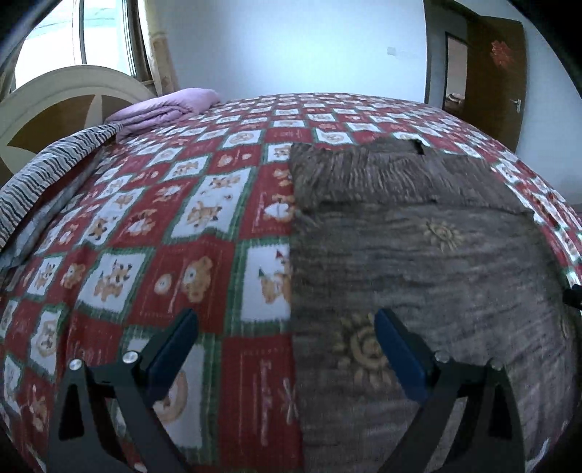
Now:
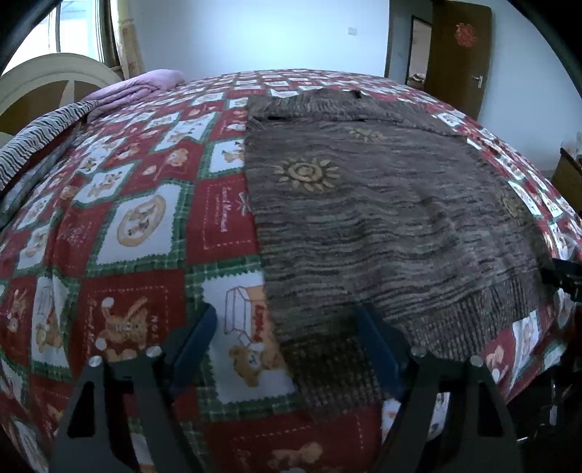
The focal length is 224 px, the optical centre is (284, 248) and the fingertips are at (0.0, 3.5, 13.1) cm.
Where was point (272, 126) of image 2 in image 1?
[327, 221]
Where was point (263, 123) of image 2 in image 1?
[315, 216]
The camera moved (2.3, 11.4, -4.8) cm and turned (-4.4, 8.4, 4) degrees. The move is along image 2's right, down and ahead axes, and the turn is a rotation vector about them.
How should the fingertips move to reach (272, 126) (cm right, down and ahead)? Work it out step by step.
In image 1: (327, 221)
Lens distortion: too large to triangulate
Depth ≈ 26.2 cm
Right of the camera ≈ -1.5 cm
Down from the camera ≈ -16.0 cm
From the fingertips = (right, down, depth) - fingertips = (-1.5, -16.0, 26.2) - (0.0, 3.5, 13.1) = (-1.5, -19.5, 13.1) cm
Is that point where the fingertips would close? no
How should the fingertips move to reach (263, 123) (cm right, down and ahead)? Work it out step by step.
In image 1: (315, 216)
Lens distortion: too large to triangulate
Depth ≈ 27.2 cm
Right of the camera ≈ -2.8 cm
Down from the camera ≈ -17.3 cm
From the fingertips = (right, down, depth) - fingertips = (-2.8, -17.3, 27.2) - (0.0, 3.5, 13.1) = (-2.8, -20.8, 14.1) cm
Is that point where the fingertips would close? no
